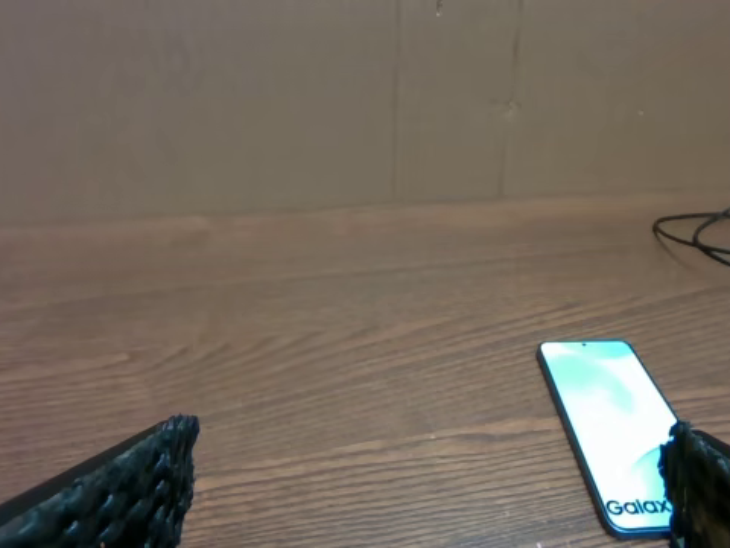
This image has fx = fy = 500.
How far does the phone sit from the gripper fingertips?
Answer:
26.6 centimetres.
